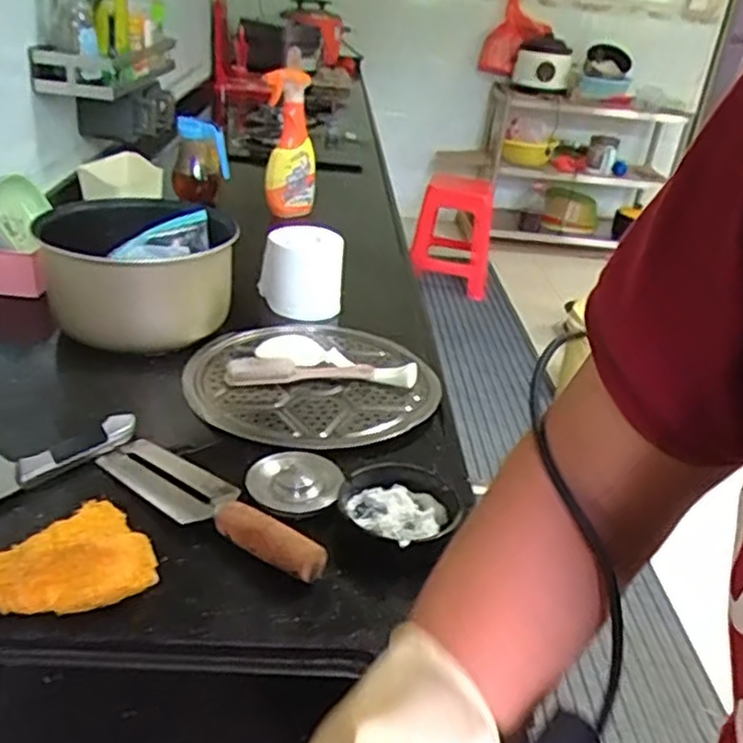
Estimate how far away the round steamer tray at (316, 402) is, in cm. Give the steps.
Opposite edges: (181, 381), (443, 392)
True size ≈ 29.6 cm
Apparent size = √((443 - 181)² + (392 - 381)²) = 262 px
Focal length ≈ 720 px
Depth = focal length × true size / apparent size = 720 × 29.6 / 262 = 81.3 cm
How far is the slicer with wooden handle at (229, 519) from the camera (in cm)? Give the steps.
Opposite edges: (104, 454), (324, 571)
True size ≈ 20.6 cm
Apparent size = √((324 - 104)² + (571 - 454)²) = 249 px
Depth = focal length × true size / apparent size = 720 × 20.6 / 249 = 59.6 cm
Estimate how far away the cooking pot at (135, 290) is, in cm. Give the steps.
Opposite edges: (32, 231), (239, 231)
True size ≈ 24.9 cm
Apparent size = 239 - 32 = 207 px
Depth = focal length × true size / apparent size = 720 × 24.9 / 207 = 86.6 cm
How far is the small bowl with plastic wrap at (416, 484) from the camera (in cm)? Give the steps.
Opposite edges: (346, 477), (461, 520)
True size ≈ 10.5 cm
Apparent size = √((461 - 346)² + (520 - 477)²) = 123 px
Depth = focal length × true size / apparent size = 720 × 10.5 / 123 = 61.5 cm
